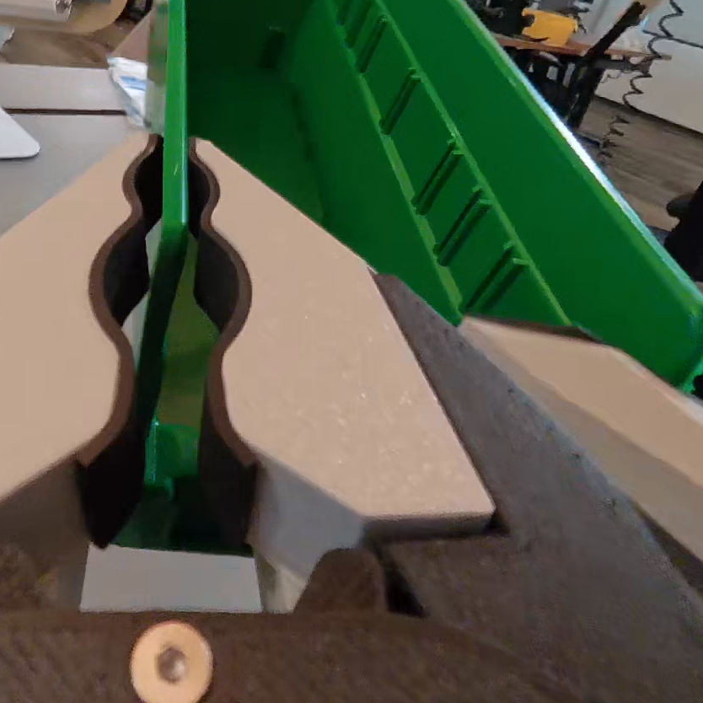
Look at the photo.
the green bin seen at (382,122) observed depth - 25.8 centimetres.
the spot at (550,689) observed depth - 6.1 centimetres.
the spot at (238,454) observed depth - 7.4 centimetres.
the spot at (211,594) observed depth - 28.6 centimetres.
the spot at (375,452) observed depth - 7.7 centimetres.
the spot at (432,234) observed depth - 22.6 centimetres.
